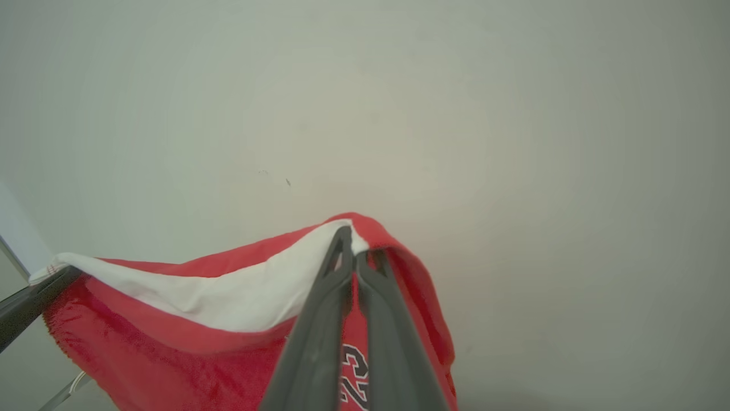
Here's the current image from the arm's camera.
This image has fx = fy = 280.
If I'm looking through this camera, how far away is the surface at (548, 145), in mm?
198 mm
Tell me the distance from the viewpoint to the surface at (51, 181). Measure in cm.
42.4 cm
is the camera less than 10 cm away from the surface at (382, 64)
no
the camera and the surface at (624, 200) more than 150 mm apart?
yes
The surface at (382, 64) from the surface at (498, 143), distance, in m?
0.104 m
